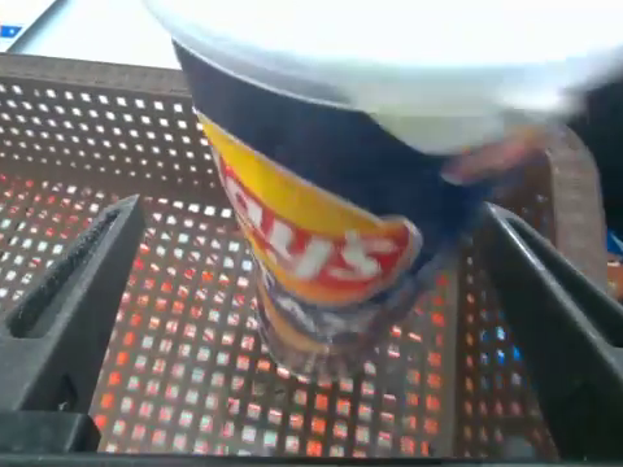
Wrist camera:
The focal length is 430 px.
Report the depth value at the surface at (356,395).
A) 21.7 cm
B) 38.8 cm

A

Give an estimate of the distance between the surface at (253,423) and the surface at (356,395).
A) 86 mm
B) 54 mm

B

